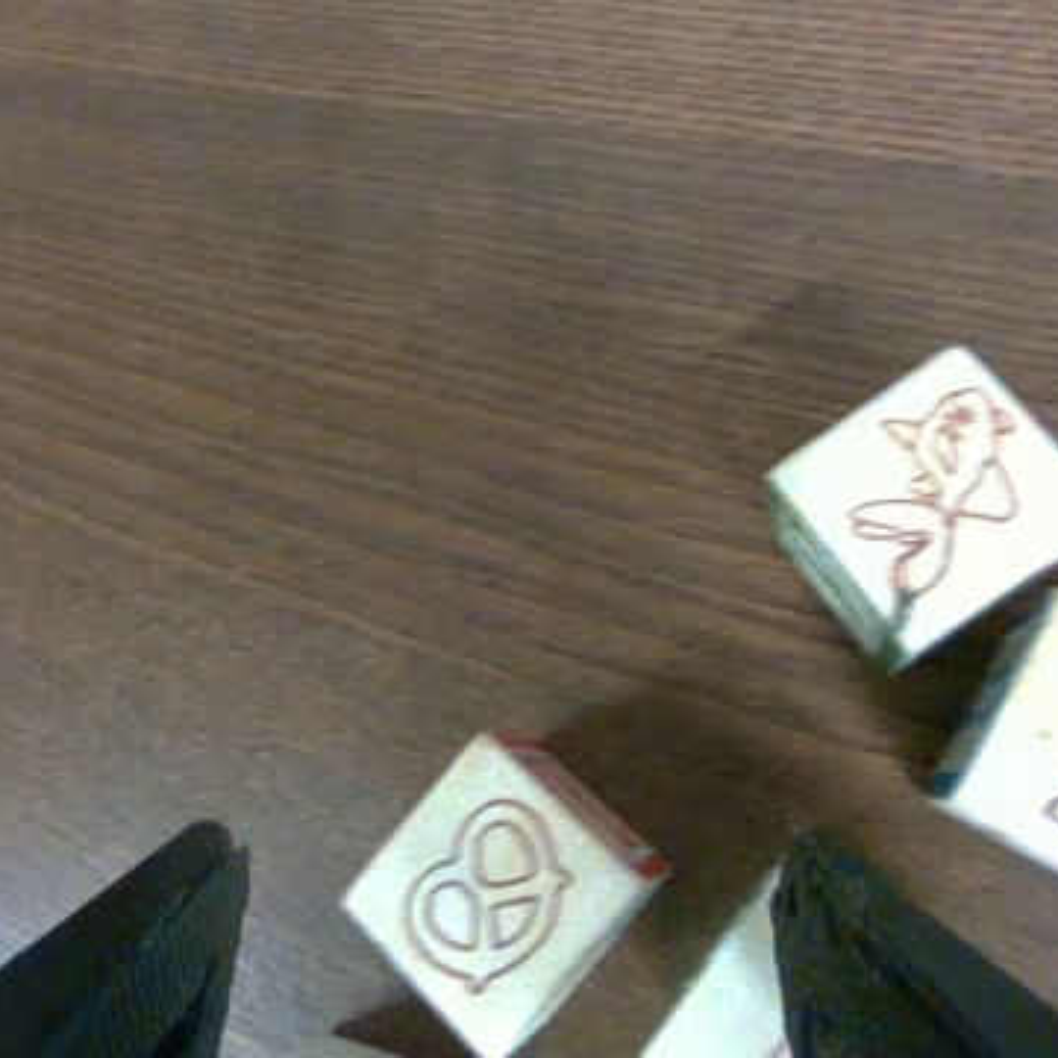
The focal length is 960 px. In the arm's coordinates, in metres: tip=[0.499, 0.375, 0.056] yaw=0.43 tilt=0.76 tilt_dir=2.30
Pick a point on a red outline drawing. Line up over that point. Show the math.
Red outline drawing: at (474, 956)
Where the gripper would land: (565, 861)
Offset right in the image ≈ -0.012 m
Offset up in the image ≈ -0.012 m
Image right, in the arm's axes = (cos(yaw), sin(yaw)) = (cos(0.43), sin(0.43)) = (0.909, 0.417)
Image up, in the arm's axes = (-sin(yaw), cos(yaw)) = (-0.417, 0.909)
Move = offset right × image right + offset up × image up = -0.012 × (0.909, 0.417) + (-0.012) × (-0.417, 0.909) = (-0.006, -0.016) m
Goal = tip + move = (0.499, 0.375) + (-0.006, -0.016) = (0.493, 0.359) m
Length of the move = √((-0.006)² + (-0.016)²) = 0.017 m
Lined up already (within 0.02 m)? 0.017 < 0.02, so yes
